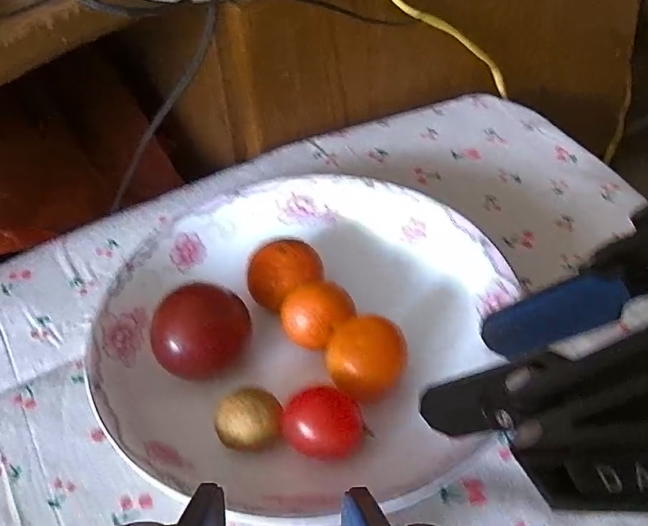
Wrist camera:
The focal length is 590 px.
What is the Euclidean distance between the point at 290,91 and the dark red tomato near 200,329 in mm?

The vector from the point at 290,91 to the dark red tomato near 200,329 has a length of 179 mm.

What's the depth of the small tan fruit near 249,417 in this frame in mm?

Along the camera's viewing axis, the small tan fruit near 249,417 is 208 mm out.

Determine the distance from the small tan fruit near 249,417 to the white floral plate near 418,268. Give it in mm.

A string stretched from the small tan fruit near 249,417 to the white floral plate near 418,268 would measure 114 mm.

